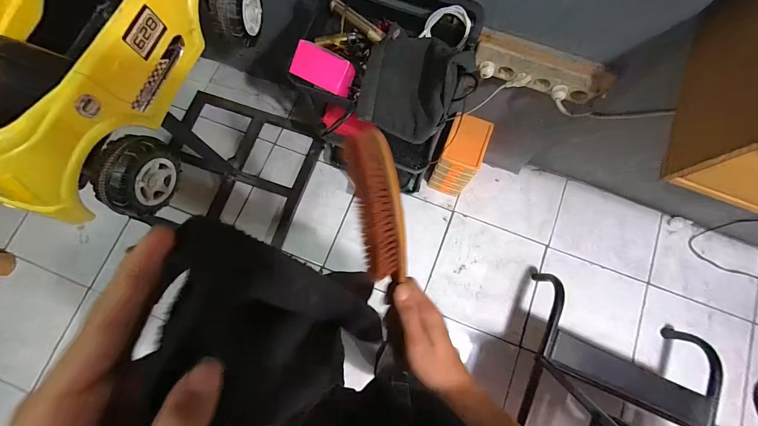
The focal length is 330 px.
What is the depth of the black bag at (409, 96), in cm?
66.8
